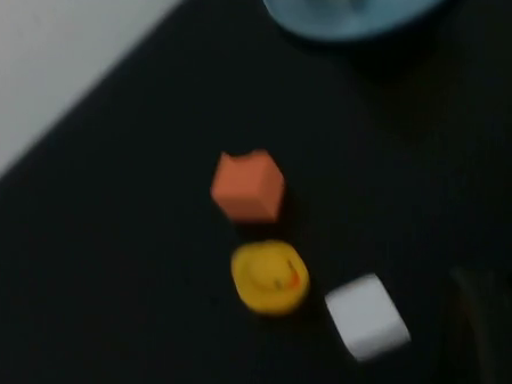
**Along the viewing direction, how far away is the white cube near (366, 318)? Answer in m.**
From the viewpoint of this photo, the white cube near (366, 318) is 0.411 meters away.

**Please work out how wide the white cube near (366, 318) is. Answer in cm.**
The span of the white cube near (366, 318) from edge to edge is 3.7 centimeters.

